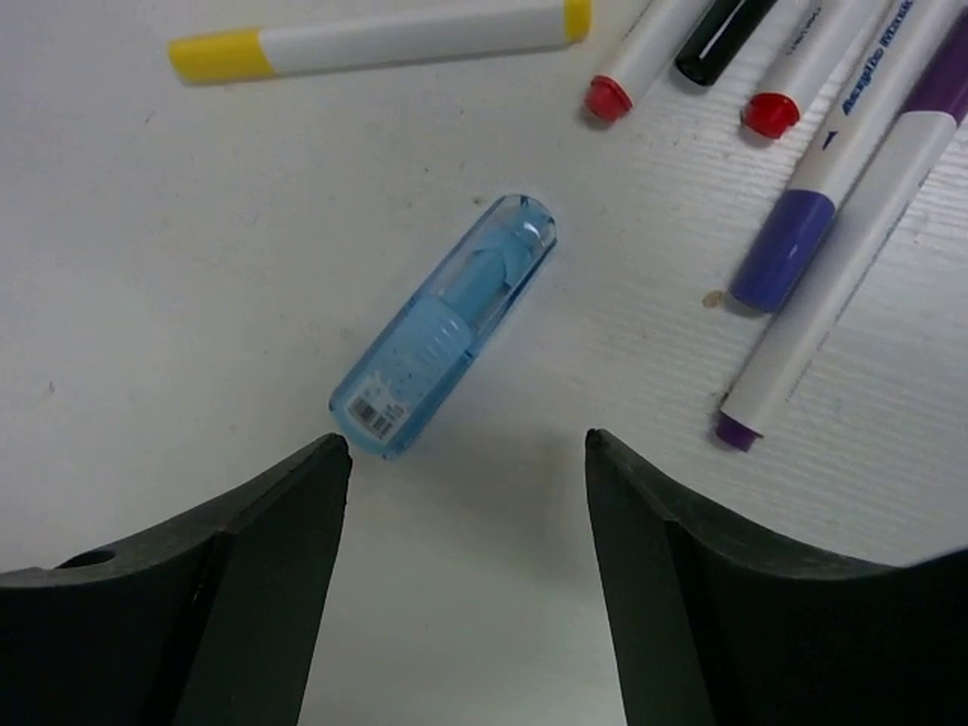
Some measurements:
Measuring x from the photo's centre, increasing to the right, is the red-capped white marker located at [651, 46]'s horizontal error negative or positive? positive
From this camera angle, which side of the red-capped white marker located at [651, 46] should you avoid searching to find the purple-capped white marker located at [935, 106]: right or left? left
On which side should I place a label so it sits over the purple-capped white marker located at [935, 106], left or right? right
